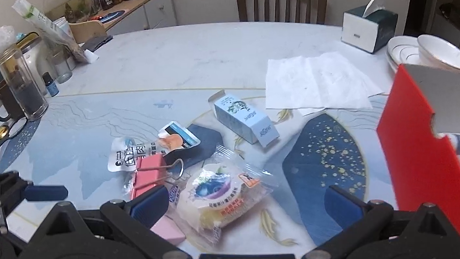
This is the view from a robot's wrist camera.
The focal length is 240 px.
Is the tissue box near (367, 29) positioned on the right or on the left of the wrapped blueberry cake near (220, 195), as seen in the image?
right
Keeping the tissue box near (367, 29) where it is, which way must the light blue carton near (246, 120) be moved to reach it, right or left?
right
Answer right or left: where is the light blue carton near (246, 120) relative to the pink eraser block near (170, 231) in the photo?
right
Taking the silver snack pouch near (132, 156) as the starting point, is the pink eraser block near (170, 231) up or down in the frame?
down
Tell me: is the silver snack pouch near (132, 156) closer to or farther from the camera than the tissue box near (367, 29)?
closer
which direction does the pink binder clip near (148, 175) have to move sideways to be centered in the pic?
right
